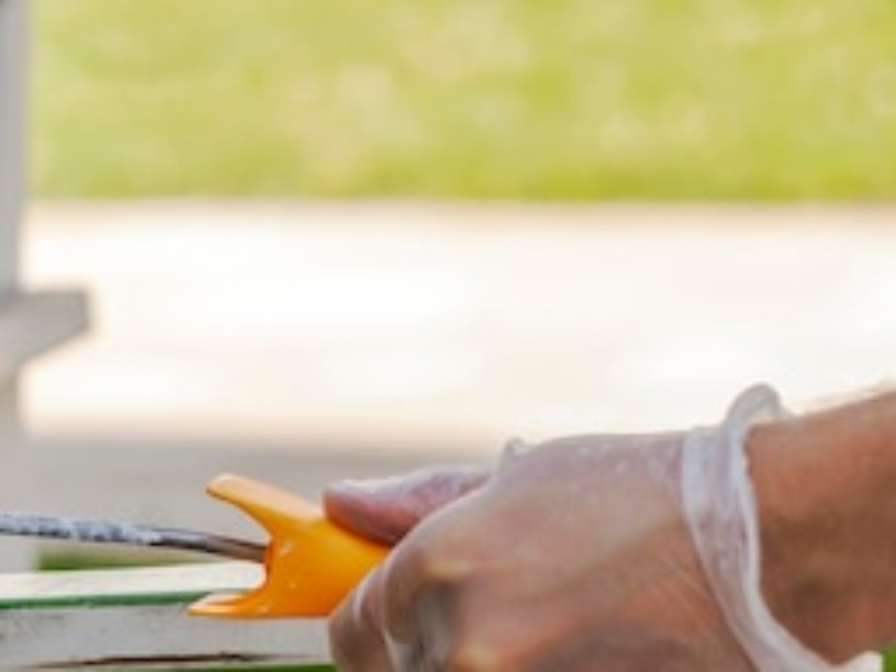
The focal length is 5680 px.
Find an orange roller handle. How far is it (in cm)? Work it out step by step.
Pixel: (292, 554)
Edges: (204, 488), (351, 589)
Size in pixels = √((351 - 204)² + (589 - 488)²) = 178 px
True size ≈ 6.0 cm
Depth = focal length · true size / size in pixels = 5680 · 6.0 / 178 = 191.5 cm
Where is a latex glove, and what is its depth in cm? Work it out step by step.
Pixel: (586, 600)
Edges: (327, 509), (880, 663)
Size in pixels = √((880 - 327)² + (663 - 509)²) = 574 px
True size ≈ 18.1 cm
Depth = focal length · true size / size in pixels = 5680 · 18.1 / 574 = 179.1 cm
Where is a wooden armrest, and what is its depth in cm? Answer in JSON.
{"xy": [92, 624], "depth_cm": 199.6}
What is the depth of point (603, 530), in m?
1.790
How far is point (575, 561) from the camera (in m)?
1.789
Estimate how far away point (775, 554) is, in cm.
177.4
